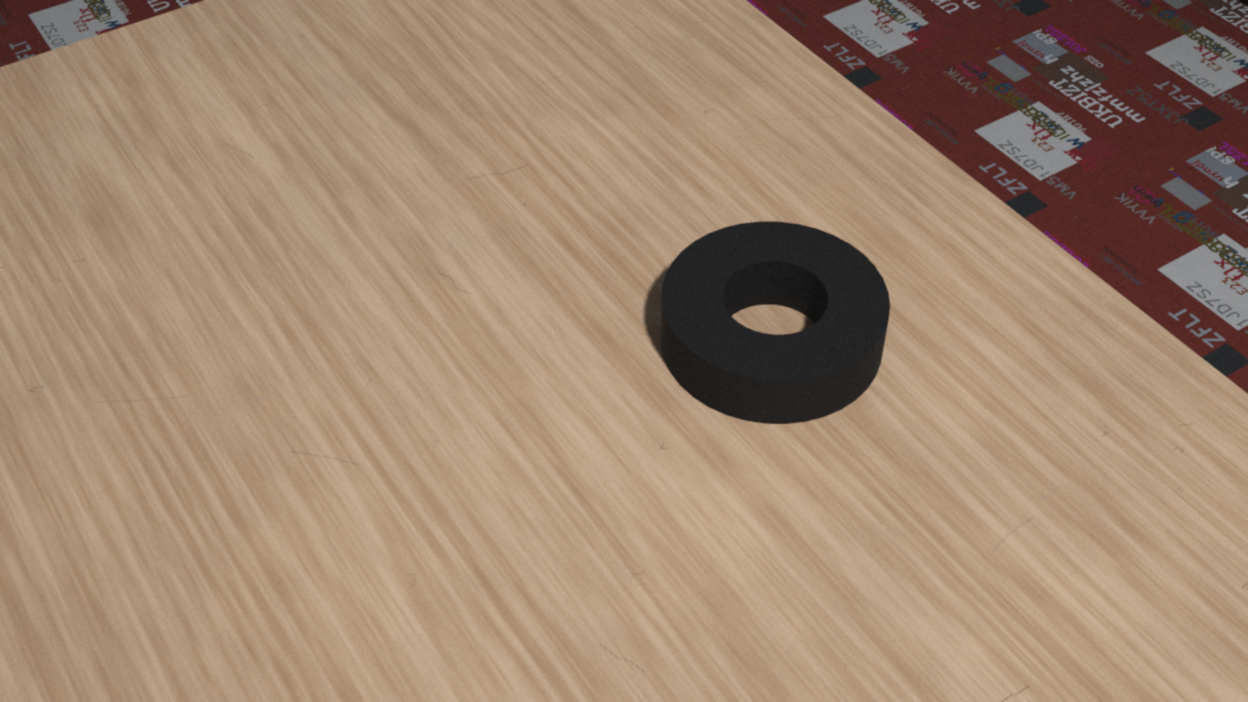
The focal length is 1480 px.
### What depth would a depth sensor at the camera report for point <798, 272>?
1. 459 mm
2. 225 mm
1.

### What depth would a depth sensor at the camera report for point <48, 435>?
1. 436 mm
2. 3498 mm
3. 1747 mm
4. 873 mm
1.

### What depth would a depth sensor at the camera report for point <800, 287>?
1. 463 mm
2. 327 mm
1.

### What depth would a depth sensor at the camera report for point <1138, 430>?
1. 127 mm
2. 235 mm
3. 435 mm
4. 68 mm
3.

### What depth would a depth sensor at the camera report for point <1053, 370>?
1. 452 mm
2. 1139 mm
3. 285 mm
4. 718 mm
1.

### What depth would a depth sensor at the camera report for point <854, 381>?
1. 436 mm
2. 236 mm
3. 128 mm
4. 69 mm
1.

